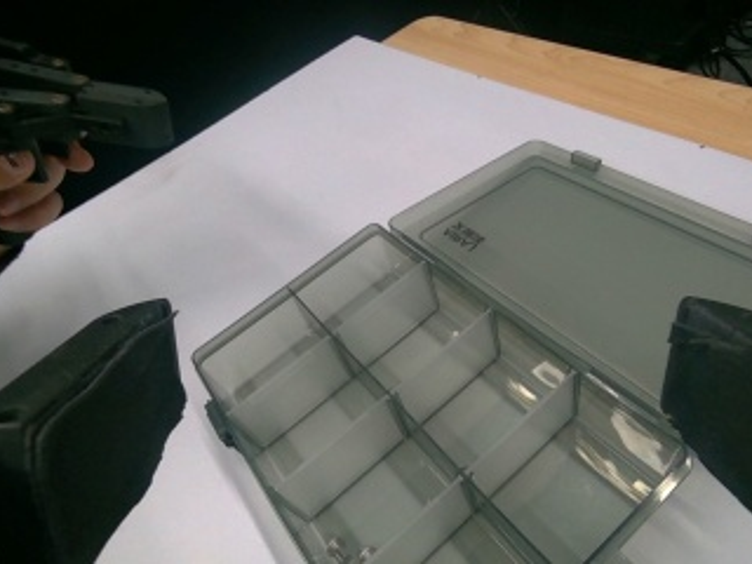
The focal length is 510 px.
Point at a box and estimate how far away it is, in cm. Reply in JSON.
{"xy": [433, 384], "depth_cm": 24.3}
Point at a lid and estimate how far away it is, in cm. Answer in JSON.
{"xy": [583, 245], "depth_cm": 29.7}
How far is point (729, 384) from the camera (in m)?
0.075
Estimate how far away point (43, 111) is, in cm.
23.5
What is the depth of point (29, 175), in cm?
25.7
